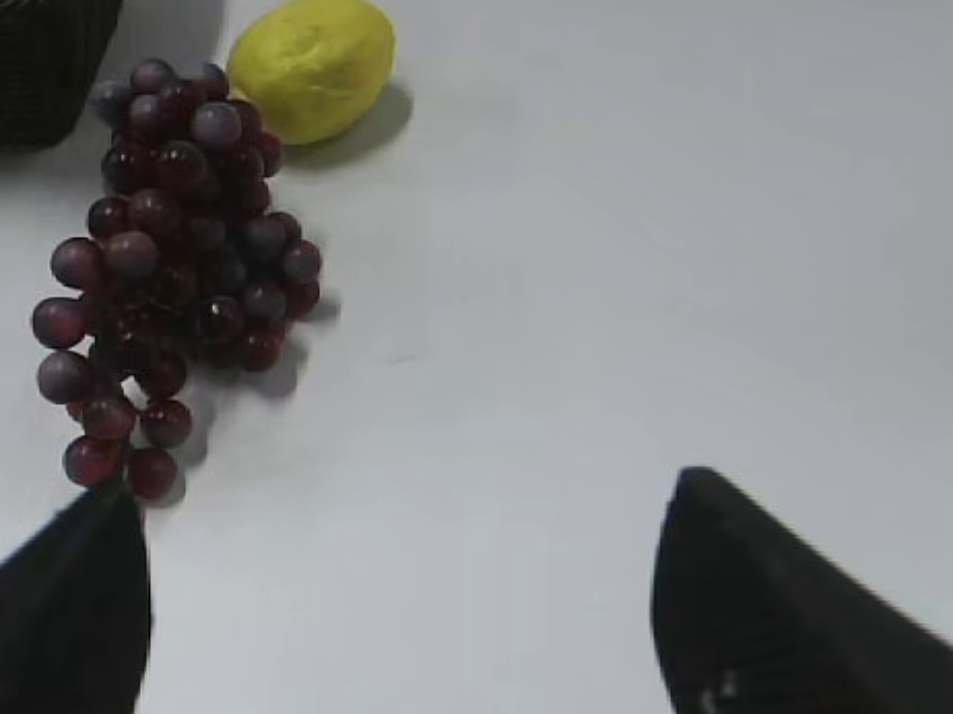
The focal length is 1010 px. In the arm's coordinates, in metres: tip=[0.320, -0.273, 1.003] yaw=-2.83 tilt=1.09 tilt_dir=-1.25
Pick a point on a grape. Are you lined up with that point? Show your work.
Grape: pixel (178, 271)
Going straight down, the gripper lands: below the image
Offset right in the image ≈ -0.079 m
Offset up in the image ≈ 0.187 m
Image right, in the arm's axes = (cos(yaw), sin(yaw)) = (cos(-2.83), sin(-2.83)) = (-0.952, -0.307)
Image up, in the arm's axes = (-sin(yaw), cos(yaw)) = (0.307, -0.952)
Move = offset right × image right + offset up × image up = -0.079 × (-0.952, -0.307) + 0.187 × (0.307, -0.952) = (0.133, -0.154) m
New position = tip + move = (0.320, -0.273) + (0.133, -0.154) = (0.453, -0.427) m
Distance to move = √(0.133² + (-0.154)²) = 0.203 m
Lined up (within 0.02 m)? 0.203 ≥ 0.02, so no
